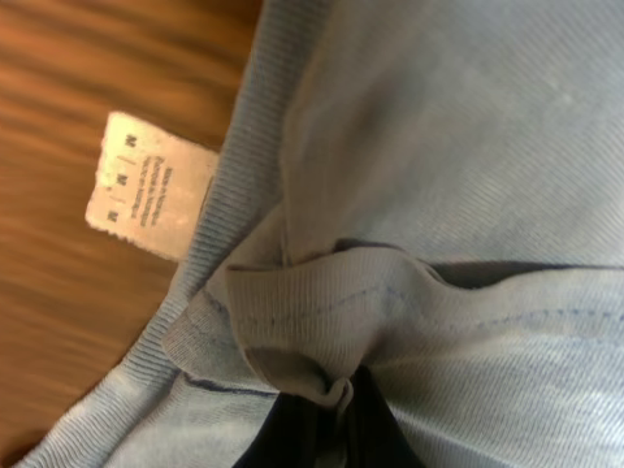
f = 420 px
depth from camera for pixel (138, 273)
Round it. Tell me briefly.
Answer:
Roughly 10 cm from the viewpoint.
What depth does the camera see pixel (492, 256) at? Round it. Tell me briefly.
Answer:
Close to 9 cm.
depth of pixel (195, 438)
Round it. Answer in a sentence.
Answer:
Pixel (195, 438) sits about 11 cm away.
